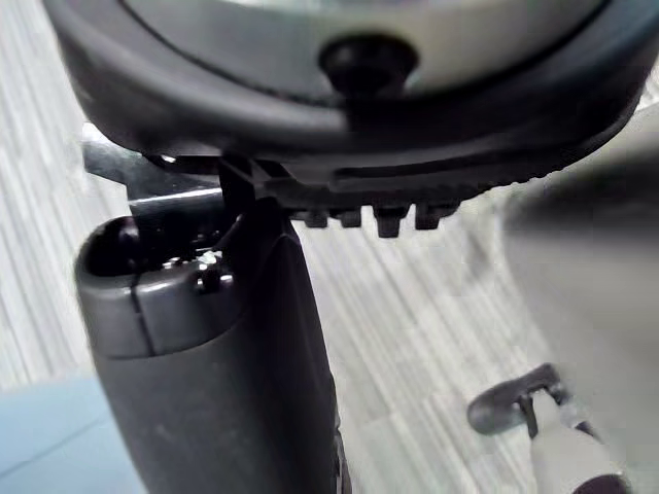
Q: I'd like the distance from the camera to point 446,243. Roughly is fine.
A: 58 centimetres
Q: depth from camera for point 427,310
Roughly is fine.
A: 60 centimetres
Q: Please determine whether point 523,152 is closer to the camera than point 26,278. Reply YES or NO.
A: YES
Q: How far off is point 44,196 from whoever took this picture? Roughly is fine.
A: 85 centimetres
